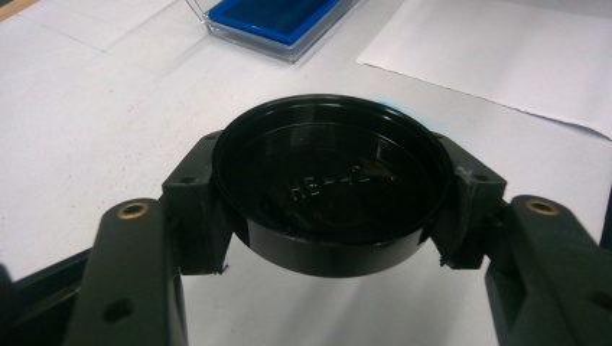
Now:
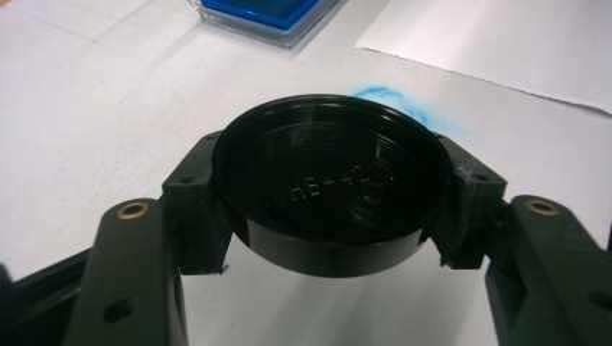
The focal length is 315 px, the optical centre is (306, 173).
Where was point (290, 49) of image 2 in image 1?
[294, 63]
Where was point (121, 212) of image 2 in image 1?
on the gripper
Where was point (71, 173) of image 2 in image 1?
[79, 180]
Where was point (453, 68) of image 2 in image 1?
[451, 86]
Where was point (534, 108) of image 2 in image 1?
[528, 126]
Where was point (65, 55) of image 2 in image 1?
[76, 64]
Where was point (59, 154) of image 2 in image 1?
[68, 161]
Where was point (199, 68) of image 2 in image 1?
[205, 80]
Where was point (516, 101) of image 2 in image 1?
[510, 119]
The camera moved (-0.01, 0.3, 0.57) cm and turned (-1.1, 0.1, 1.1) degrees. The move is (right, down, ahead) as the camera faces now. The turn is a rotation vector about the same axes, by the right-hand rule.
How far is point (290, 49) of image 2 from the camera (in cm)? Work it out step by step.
Match in image 1: (294, 63)
Lens distortion: small
Corrected for the turn = (294, 63) rotated by (1.1, -0.1, -1.1) degrees = (291, 56)
Disparity in y = 56 - 49 = 7 px, too small to triangulate
Depth by eye ≈ 21.4 cm
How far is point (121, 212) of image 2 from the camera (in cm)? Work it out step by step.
Match in image 1: it moves with the camera, so can't triangulate
Depth by eye ≈ 7.2 cm
